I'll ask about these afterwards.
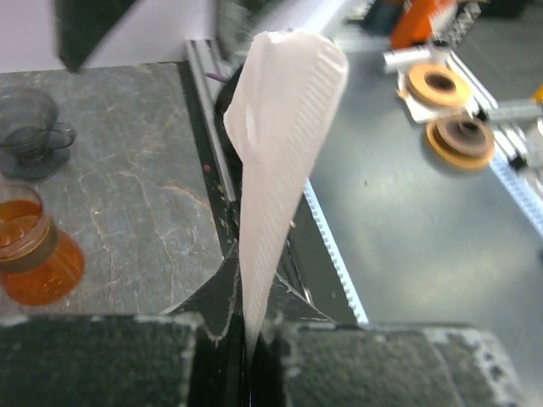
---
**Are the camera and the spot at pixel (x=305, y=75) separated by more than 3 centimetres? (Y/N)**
Y

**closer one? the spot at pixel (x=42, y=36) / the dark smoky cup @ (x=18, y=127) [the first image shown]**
Closer: the dark smoky cup @ (x=18, y=127)

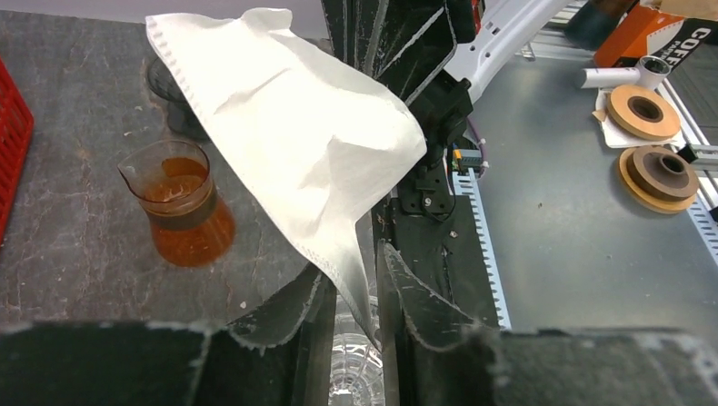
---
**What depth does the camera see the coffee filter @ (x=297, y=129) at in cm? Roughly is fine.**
Roughly 13 centimetres from the viewpoint.

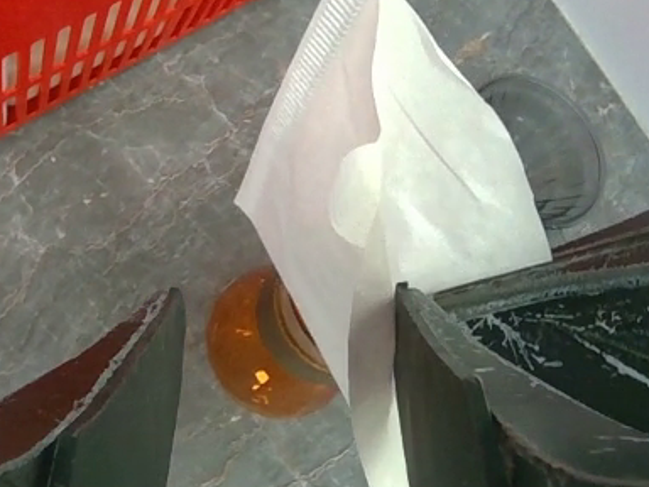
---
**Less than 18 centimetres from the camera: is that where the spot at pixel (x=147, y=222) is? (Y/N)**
N

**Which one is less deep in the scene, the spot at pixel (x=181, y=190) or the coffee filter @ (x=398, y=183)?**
The nearer one is the coffee filter @ (x=398, y=183).

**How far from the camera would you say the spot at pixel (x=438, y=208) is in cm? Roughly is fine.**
Maybe 15 centimetres.

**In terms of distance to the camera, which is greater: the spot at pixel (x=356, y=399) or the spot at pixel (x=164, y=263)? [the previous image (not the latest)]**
The spot at pixel (x=164, y=263) is the more distant one.

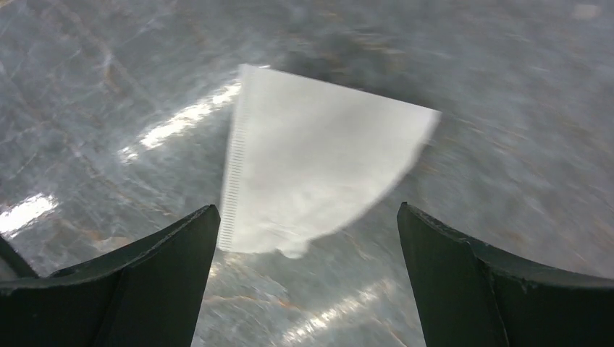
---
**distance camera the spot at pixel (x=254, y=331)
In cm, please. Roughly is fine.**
About 22 centimetres from the camera.

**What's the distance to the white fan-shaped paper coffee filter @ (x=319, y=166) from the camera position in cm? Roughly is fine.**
It's roughly 19 centimetres from the lens.

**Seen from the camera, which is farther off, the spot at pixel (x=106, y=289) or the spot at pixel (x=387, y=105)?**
The more distant is the spot at pixel (x=387, y=105).

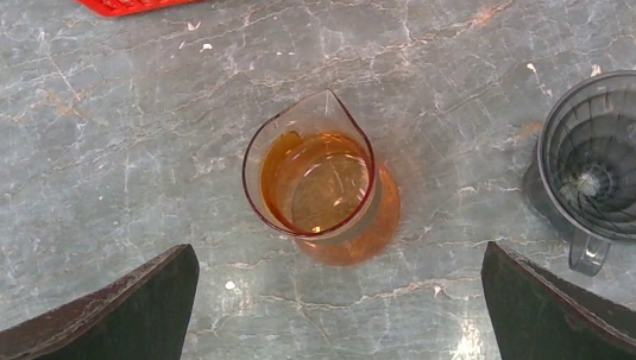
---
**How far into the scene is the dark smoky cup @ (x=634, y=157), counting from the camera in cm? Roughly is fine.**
Looks like 33 centimetres.

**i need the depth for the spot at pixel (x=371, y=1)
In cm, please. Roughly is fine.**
The depth is 43 centimetres.

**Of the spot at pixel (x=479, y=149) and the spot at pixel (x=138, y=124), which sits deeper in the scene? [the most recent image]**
That would be the spot at pixel (x=138, y=124).

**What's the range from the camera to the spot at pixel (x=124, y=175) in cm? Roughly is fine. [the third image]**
Approximately 44 centimetres.

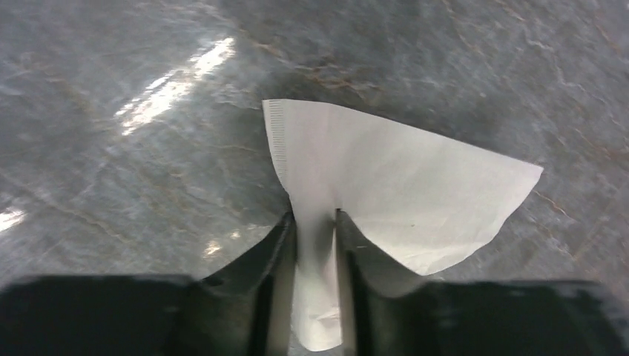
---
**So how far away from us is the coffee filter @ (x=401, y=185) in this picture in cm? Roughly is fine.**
Its depth is about 15 centimetres.

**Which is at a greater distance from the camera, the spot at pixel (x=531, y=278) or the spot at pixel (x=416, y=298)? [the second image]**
the spot at pixel (x=531, y=278)

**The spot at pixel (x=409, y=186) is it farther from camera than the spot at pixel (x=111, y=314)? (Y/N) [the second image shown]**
Y

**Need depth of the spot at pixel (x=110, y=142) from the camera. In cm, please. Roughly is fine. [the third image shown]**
Depth: 44 centimetres.

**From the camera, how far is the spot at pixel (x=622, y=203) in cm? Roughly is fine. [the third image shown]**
58 centimetres or so.

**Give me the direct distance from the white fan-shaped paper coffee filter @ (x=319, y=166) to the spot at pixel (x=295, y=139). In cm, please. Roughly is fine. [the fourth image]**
Roughly 2 centimetres in a straight line.

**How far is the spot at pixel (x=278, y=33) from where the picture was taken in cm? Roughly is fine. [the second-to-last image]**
About 44 centimetres.

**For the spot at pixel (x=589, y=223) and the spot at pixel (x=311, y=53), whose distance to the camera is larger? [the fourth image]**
Farther: the spot at pixel (x=589, y=223)

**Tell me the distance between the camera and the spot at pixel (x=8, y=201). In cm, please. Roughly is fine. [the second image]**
It's about 43 centimetres away.

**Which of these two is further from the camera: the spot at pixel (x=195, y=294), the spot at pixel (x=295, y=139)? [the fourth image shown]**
The spot at pixel (x=295, y=139) lies farther out.

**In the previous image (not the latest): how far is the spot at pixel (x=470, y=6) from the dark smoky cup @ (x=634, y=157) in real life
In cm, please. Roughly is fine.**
approx 17 centimetres

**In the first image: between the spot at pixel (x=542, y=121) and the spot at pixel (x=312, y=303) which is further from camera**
That would be the spot at pixel (x=542, y=121).

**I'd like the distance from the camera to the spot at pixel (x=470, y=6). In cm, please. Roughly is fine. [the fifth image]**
41 centimetres.

